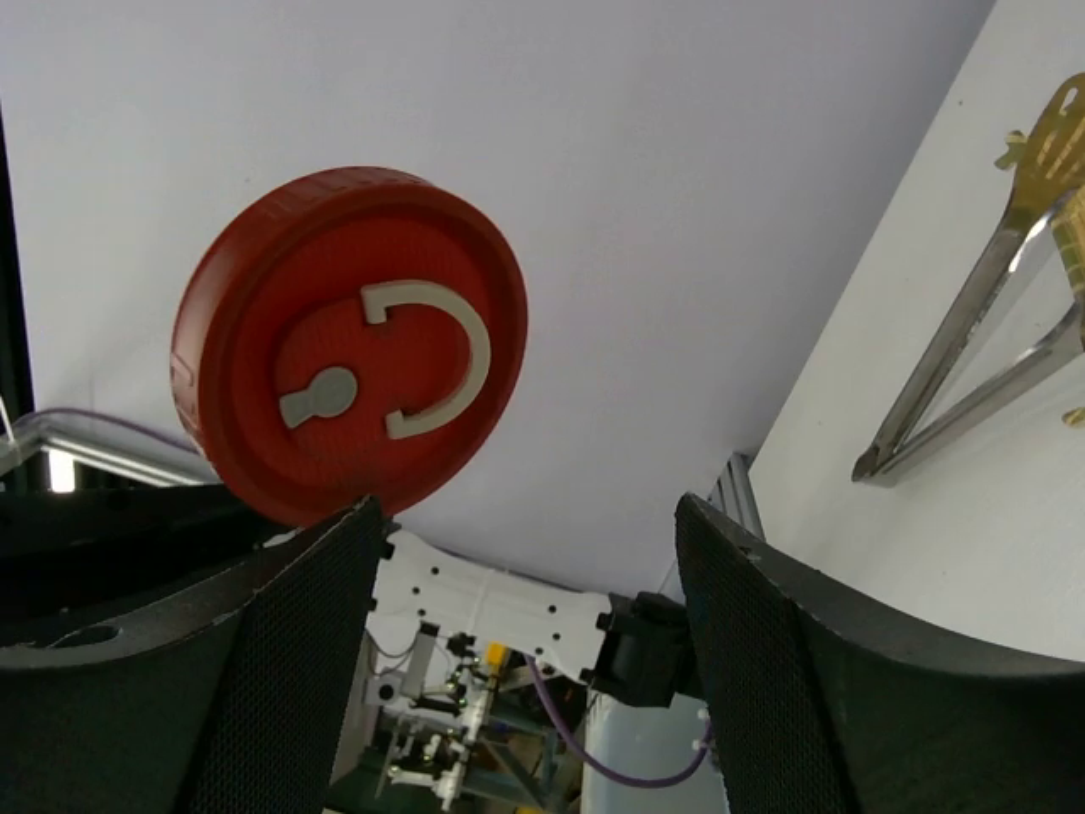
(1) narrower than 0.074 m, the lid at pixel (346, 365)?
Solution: no
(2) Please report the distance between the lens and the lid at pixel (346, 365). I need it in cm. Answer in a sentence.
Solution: Measured from the camera, the lid at pixel (346, 365) is 19.9 cm away.
